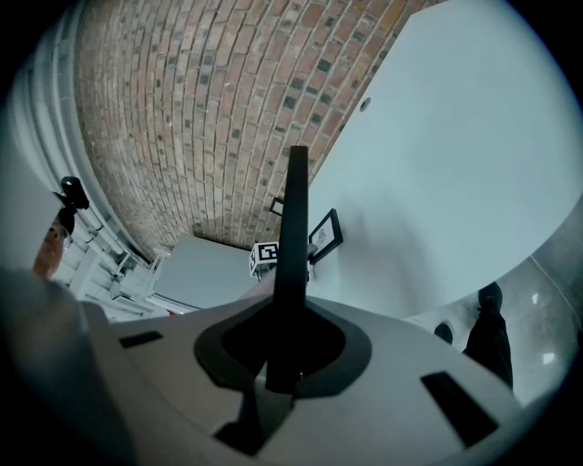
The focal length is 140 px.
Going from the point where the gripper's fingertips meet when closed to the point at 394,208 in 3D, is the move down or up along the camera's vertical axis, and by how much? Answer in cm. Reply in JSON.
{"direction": "up", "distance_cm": 9.0}

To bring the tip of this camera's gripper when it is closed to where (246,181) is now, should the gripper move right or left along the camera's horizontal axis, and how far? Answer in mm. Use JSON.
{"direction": "left", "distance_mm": 220}

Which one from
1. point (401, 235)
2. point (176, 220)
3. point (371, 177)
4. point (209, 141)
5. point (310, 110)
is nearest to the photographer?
point (401, 235)

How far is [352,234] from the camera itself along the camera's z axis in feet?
0.981

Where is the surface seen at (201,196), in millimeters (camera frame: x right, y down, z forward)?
(-544, -211, 760)

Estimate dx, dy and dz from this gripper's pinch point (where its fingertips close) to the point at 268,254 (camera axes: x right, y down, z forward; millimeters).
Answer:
(-46, 8, 231)

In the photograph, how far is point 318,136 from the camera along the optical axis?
504mm

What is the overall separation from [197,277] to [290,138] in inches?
38.99

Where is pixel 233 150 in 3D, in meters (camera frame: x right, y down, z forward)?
(-0.258, -0.368, 0.560)

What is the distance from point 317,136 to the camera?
1.654 ft

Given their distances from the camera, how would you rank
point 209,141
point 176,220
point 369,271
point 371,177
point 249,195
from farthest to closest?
point 176,220, point 249,195, point 209,141, point 371,177, point 369,271

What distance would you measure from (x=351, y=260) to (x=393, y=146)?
0.264 m

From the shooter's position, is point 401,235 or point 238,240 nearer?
point 401,235

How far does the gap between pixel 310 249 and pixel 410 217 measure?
298 mm

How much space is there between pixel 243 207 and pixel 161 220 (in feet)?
2.757

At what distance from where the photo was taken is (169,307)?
616 millimetres

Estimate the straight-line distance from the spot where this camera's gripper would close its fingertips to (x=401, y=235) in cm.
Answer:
20.6

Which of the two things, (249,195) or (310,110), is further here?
(249,195)

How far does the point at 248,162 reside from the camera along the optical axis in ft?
1.991

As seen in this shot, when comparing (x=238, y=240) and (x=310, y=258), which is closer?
(x=310, y=258)

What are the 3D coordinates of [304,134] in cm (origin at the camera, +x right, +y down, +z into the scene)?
(6.4, -39.8, 50.3)

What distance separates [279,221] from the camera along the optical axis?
906mm

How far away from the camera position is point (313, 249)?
16.85 inches

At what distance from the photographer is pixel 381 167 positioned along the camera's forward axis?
25.1 centimetres

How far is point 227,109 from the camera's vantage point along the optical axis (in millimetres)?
422

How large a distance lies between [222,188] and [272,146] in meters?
0.378

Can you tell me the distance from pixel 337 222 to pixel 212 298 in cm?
87.7
